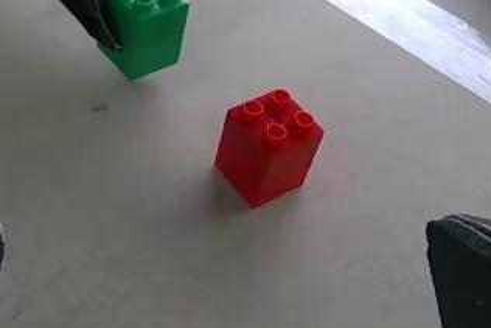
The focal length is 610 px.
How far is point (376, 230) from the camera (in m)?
0.27
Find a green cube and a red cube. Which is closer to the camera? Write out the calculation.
Green cube: at (148, 5), depth ≈ 27.9 cm
Red cube: at (269, 145), depth ≈ 24.9 cm
Depths: 24.9 < 27.9
Closer to the camera: red cube
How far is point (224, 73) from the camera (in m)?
0.32
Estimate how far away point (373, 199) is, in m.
0.28
